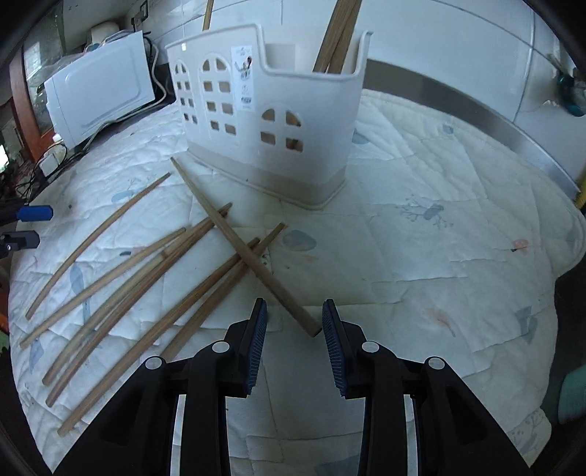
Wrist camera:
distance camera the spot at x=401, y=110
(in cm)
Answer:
approximately 18.6 centimeters
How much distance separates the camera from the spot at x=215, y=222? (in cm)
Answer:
approximately 16.6 centimeters
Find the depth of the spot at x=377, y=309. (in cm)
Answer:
approximately 12.9 centimeters
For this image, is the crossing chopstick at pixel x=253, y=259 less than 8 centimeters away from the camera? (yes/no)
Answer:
no
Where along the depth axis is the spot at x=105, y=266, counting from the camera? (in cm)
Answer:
approximately 14.2 centimeters
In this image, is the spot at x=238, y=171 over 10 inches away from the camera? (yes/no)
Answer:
no
